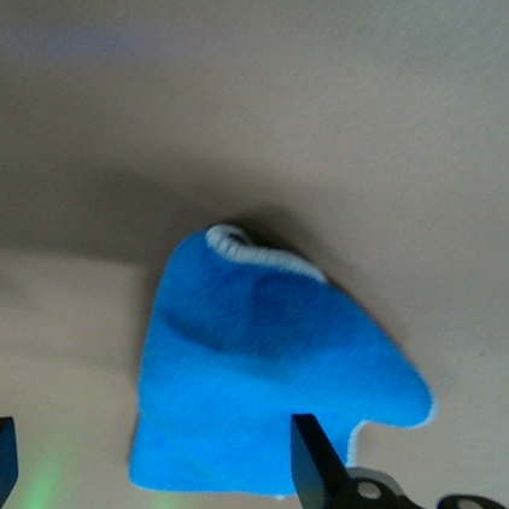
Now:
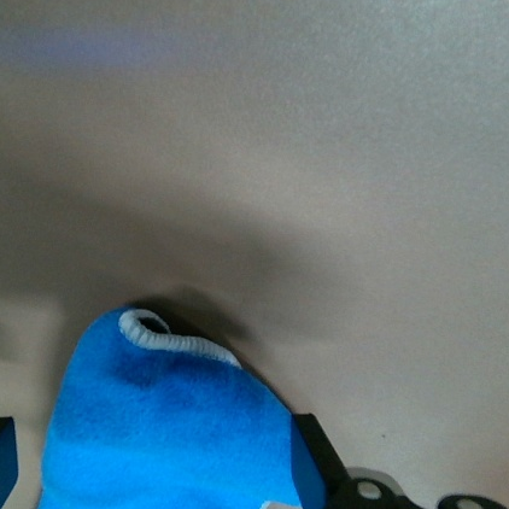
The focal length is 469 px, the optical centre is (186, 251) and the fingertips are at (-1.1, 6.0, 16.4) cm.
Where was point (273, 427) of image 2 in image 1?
[365, 342]
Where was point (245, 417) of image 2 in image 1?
[336, 331]
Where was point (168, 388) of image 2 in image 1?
[257, 303]
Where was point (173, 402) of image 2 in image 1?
[264, 316]
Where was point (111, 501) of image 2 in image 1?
[206, 423]
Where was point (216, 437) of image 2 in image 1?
[308, 350]
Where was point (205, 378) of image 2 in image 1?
[293, 292]
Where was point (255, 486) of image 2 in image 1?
[348, 403]
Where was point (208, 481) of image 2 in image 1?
[301, 399]
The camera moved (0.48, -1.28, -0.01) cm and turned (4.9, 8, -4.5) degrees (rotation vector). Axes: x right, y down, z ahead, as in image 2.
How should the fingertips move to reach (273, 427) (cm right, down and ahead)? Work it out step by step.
In image 1: (365, 342)
Lens distortion: small
With the camera's turn undone = (365, 342) rotated by (-4.9, -8, 4.5) degrees = (287, 391)
Shift in y = 391 - 427 = -36 px
Pixels from centre = 391 - 251 = 140 px
Depth = (focal length * move down - pixels from centre * move ahead) / shift = (469 * (-1.28) - 140 * (-0.01)) / (-36) = (-600.32 - (-1.4)) / (-36) = -598.92 / (-36) = 16.6 cm
Right of the camera = (x - centre x) * depth / focal length = (273 - 186) * 16.6 / 469 = 3.1 cm
Down from the camera = (y - centre y) * depth / focal length = (427 - 251) * 16.6 / 469 = 6.2 cm
From the fingertips = (right, down, depth) - fingertips = (3.1, 6.2, 16.6) - (-1.1, 6.0, 16.4) = (4.2, 0.2, 0.2) cm
Between the fingers? maybe
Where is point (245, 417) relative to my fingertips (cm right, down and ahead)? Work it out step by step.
In image 1: (336, 331)
Lens distortion: small
With the camera's turn undone = (336, 331) rotated by (-4.9, -8, 4.5) degrees = (261, 379)
Shift in y = 379 - 417 = -38 px
Pixels from centre = 379 - 251 = 128 px
Depth = (focal length * move down - pixels from centre * move ahead) / shift = (469 * (-1.28) - 128 * (-0.01)) / (-38) = (-600.32 - (-1.28)) / (-38) = -599.04 / (-38) = 15.8 cm
Right of the camera = (x - centre x) * depth / focal length = (245 - 186) * 15.8 / 469 = 2.0 cm
Down from the camera = (y - centre y) * depth / focal length = (417 - 251) * 15.8 / 469 = 5.6 cm
From the fingertips = (right, down, depth) - fingertips = (2.0, 5.6, 15.8) - (-1.1, 6.0, 16.4) = (3.1, -0.4, -0.6) cm
Between the fingers? maybe
